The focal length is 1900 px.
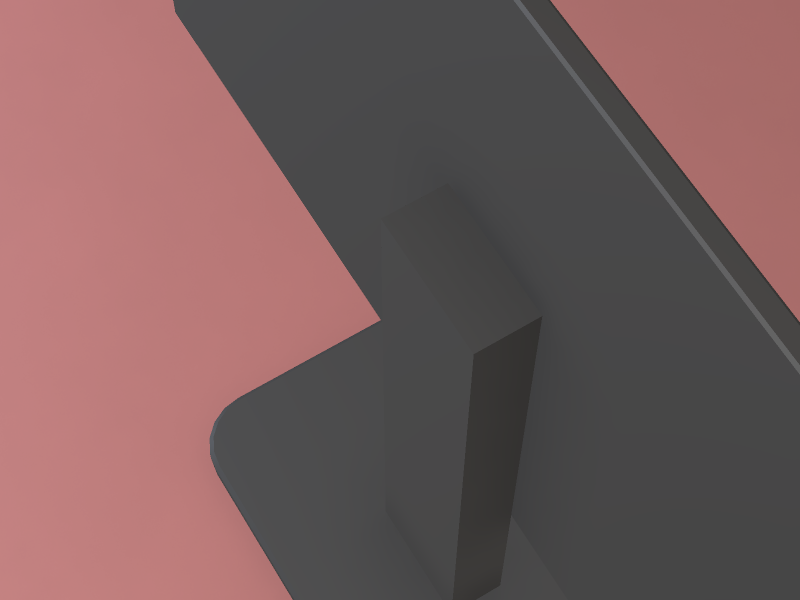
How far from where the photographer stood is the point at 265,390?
0.869 metres

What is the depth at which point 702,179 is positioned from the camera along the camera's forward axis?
0.930 metres

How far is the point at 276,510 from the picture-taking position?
0.844m

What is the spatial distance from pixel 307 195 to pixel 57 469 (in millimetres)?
178

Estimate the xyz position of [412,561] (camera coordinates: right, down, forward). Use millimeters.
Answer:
(5, 114, 833)

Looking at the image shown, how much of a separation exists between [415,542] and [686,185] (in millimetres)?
385

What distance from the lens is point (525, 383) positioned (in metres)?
0.629

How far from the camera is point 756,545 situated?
520 mm

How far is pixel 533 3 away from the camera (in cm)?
48.3

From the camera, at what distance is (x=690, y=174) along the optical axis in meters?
0.931

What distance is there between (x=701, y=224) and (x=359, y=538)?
0.412 m

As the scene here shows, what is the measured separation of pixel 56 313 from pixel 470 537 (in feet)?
0.852

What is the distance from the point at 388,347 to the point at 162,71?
0.328 metres

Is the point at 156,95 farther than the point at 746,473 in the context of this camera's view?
Yes

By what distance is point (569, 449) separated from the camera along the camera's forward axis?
0.636m

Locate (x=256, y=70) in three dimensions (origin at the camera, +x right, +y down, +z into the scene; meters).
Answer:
(-0.058, -0.093, 0.774)

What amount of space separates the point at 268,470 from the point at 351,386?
55mm

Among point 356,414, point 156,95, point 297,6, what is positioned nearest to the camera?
point 297,6

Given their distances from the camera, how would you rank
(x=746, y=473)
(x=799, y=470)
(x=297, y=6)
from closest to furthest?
(x=799, y=470)
(x=746, y=473)
(x=297, y=6)

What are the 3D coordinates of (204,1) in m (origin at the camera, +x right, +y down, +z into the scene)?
(-0.082, -0.125, 0.797)

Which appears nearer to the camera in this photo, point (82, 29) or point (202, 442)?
point (202, 442)

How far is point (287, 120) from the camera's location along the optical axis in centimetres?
76.8
